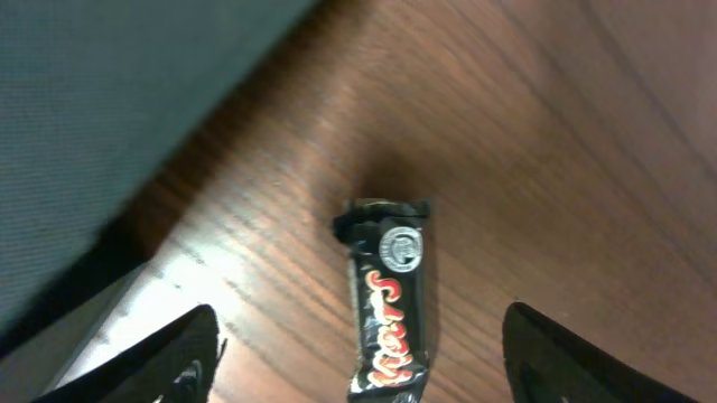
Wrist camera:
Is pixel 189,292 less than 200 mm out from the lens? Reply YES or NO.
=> YES.
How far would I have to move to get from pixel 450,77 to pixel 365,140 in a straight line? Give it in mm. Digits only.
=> 38
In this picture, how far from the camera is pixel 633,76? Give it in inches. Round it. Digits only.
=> 5
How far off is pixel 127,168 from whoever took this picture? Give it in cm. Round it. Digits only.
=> 8
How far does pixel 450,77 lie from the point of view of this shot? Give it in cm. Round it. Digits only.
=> 13
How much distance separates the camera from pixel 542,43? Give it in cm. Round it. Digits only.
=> 13
